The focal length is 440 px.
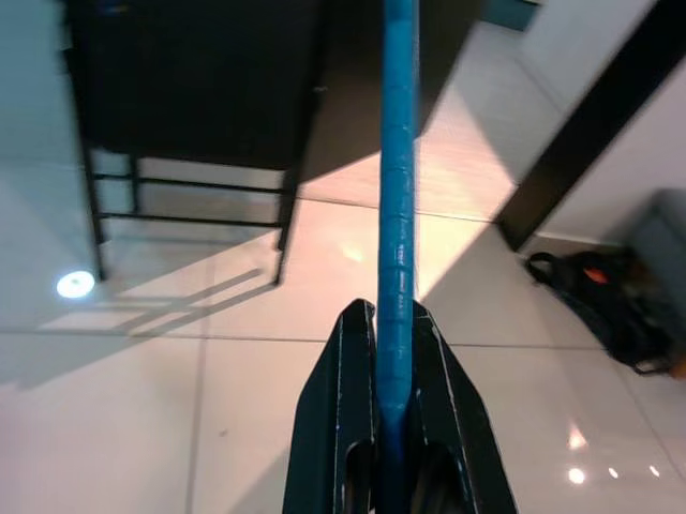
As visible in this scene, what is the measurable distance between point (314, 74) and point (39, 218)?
0.719 m

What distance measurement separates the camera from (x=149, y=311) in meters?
0.939

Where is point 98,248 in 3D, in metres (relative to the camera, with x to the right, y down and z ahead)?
(-0.512, -0.014, 0.896)

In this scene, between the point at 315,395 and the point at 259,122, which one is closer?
the point at 315,395

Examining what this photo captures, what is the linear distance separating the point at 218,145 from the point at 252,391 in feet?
1.624

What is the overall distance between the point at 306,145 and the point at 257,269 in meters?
0.373

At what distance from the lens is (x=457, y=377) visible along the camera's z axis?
76 mm

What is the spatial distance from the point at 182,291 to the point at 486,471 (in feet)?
3.314

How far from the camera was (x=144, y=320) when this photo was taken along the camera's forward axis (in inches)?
36.28

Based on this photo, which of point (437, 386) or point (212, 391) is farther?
point (212, 391)

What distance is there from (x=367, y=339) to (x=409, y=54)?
64mm

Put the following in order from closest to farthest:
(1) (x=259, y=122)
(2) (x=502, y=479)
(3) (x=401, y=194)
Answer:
(2) (x=502, y=479), (3) (x=401, y=194), (1) (x=259, y=122)

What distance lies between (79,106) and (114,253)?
373 mm

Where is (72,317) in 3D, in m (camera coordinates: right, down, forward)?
(-0.559, 0.126, 0.885)

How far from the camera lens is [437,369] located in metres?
0.077

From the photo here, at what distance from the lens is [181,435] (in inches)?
31.96

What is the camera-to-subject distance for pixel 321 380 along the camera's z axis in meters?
0.080

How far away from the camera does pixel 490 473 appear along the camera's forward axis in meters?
0.064

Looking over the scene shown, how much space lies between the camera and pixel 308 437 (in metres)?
0.073

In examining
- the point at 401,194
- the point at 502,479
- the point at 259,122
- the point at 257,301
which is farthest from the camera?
the point at 257,301

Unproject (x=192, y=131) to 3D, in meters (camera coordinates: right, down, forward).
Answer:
(-0.282, -0.228, 0.797)

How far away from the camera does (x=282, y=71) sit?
78.8 cm

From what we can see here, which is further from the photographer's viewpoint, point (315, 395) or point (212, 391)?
point (212, 391)
